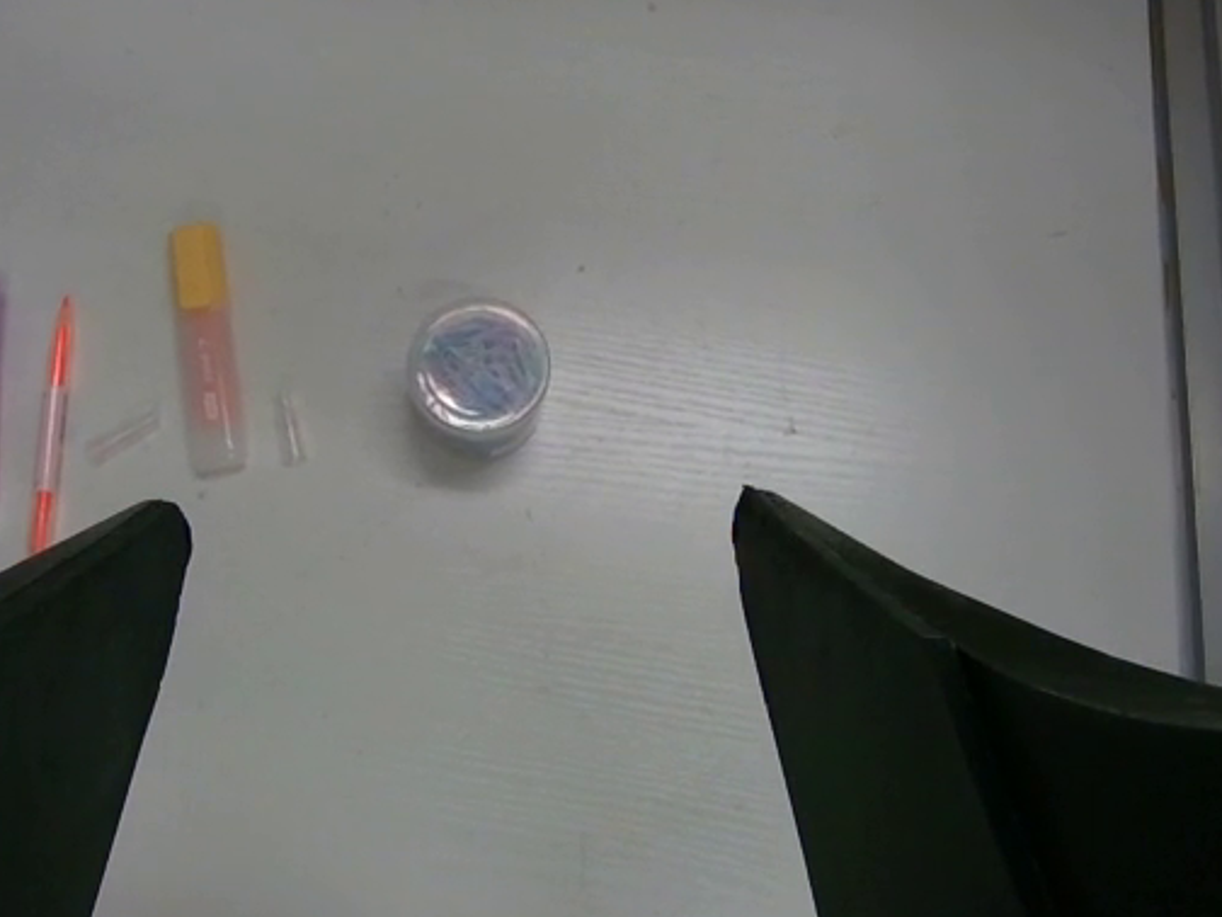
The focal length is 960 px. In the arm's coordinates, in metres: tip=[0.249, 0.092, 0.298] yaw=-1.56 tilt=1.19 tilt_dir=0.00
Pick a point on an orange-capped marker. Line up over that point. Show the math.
Orange-capped marker: pixel (209, 345)
Where the gripper would land: (473, 641)
Error right in the image ≈ -0.119 m
Error up in the image ≈ 0.128 m
Image right, in the arm's axes = (cos(yaw), sin(yaw)) = (cos(-1.56), sin(-1.56)) = (0.011, -1.000)
Image up, in the arm's axes = (-sin(yaw), cos(yaw)) = (1.000, 0.011)
Move = error right * image right + error up * image up = -0.119 * (0.011, -1.000) + 0.128 * (1.000, 0.011) = (0.127, 0.120) m
Target = tip + move = (0.249, 0.092) + (0.127, 0.120) = (0.376, 0.212) m
Length of the move = sqrt(0.127^2 + 0.120^2) = 0.175 m
Lined up before moving (within 0.02 m)? 0.175 >= 0.02, so no
